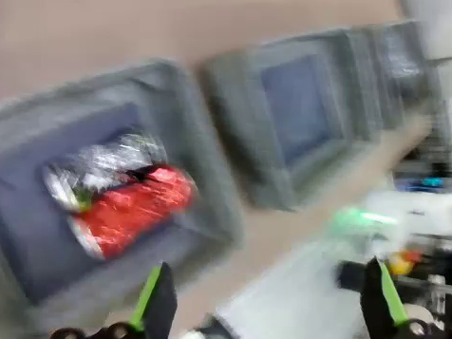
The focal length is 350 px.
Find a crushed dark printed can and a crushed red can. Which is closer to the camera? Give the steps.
Crushed dark printed can: pixel (73, 179), depth ≈ 29.6 cm
Crushed red can: pixel (126, 211), depth ≈ 33.2 cm
Comparison: 29.6 < 33.2
Answer: crushed dark printed can
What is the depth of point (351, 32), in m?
0.538
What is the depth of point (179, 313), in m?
0.422
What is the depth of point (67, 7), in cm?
31.7
